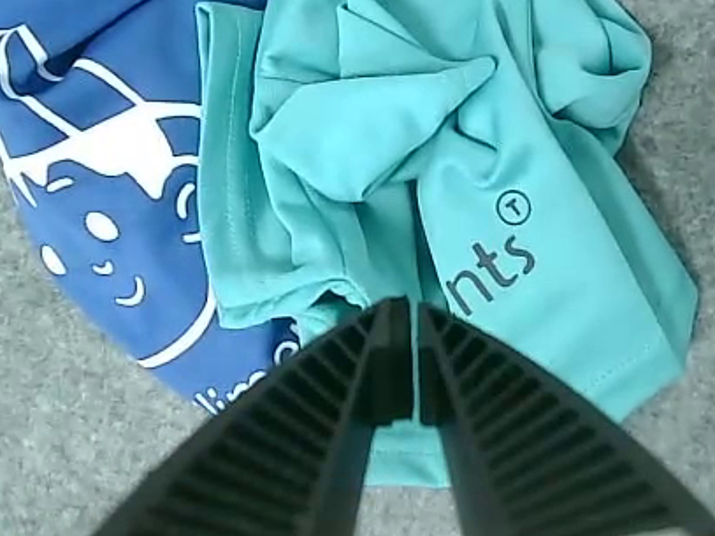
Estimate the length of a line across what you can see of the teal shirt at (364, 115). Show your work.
True size ≈ 14.3 cm
Opposite edges: (204, 115), (631, 115)
Apparent size = 631 - 204 = 427 px
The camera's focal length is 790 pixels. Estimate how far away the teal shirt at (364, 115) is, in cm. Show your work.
Depth = focal length × true size / apparent size = 790 × 14.3 / 427 = 26.5 cm
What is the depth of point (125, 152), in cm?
25.1
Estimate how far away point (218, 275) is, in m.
0.249
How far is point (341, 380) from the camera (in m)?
0.110
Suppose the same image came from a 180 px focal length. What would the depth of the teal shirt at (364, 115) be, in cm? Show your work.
Depth = focal length × true size / apparent size = 180 × 14.3 / 427 = 6.0 cm
